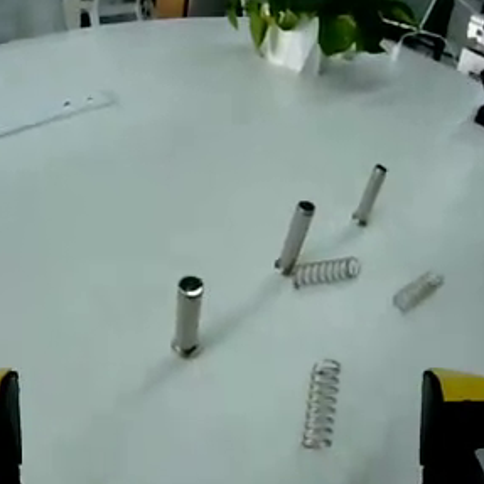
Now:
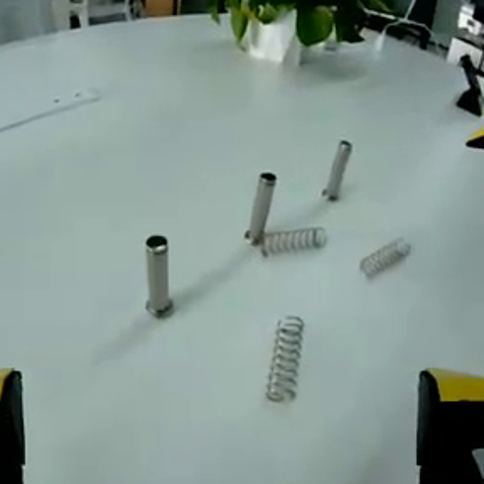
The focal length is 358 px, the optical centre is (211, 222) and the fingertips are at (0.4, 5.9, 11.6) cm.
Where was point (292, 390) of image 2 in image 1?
[328, 439]
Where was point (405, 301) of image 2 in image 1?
[436, 335]
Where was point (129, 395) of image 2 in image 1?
[154, 443]
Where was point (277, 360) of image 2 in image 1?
[314, 406]
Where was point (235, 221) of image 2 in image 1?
[263, 248]
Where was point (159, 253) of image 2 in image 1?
[193, 298]
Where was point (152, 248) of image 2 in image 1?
[185, 291]
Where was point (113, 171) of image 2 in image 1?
[130, 186]
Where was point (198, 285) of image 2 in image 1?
[226, 320]
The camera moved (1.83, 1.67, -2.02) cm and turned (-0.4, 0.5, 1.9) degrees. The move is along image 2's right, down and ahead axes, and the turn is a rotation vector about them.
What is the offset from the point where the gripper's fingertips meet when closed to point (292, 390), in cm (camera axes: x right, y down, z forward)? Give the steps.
Same point in image 1: (328, 439)
Lens distortion: too large to triangulate
Estimated depth ≈ 18.1 cm
Right of the camera ≈ 4.5 cm
Down from the camera ≈ 9.4 cm
Offset = (right, down, depth) - fingertips = (4.5, 9.4, 18.1) - (0.4, 5.9, 11.6) = (4.1, 3.5, 6.5) cm
Is that point where the fingertips would close? no
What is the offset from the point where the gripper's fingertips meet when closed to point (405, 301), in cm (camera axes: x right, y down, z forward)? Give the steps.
Same point in image 1: (436, 335)
Lens distortion: too large to triangulate
Estimated depth ≈ 23.4 cm
Right of the camera ≈ 14.4 cm
Down from the camera ≈ 5.9 cm
Offset = (right, down, depth) - fingertips = (14.4, 5.9, 23.4) - (0.4, 5.9, 11.6) = (14.0, 0.0, 11.8) cm
Is that point where the fingertips would close? no
